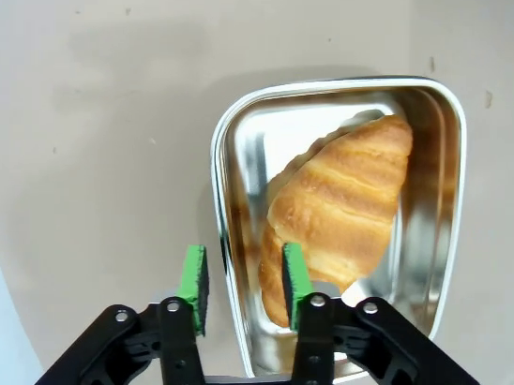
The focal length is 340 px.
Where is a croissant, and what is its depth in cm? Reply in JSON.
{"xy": [340, 202], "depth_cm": 16.7}
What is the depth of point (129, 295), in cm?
22.6
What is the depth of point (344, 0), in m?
0.181
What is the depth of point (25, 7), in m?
0.165
